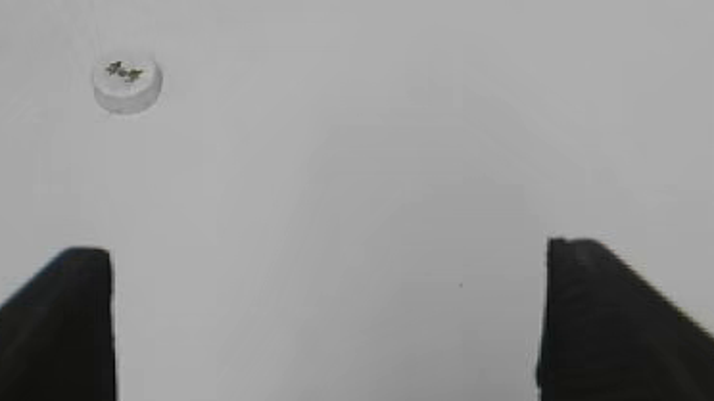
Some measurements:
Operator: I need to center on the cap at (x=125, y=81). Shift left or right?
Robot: left
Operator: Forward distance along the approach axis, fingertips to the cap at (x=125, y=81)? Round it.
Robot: 29 cm
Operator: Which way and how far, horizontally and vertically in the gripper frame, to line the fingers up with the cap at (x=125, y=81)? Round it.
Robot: left: 9 cm, down: 9 cm
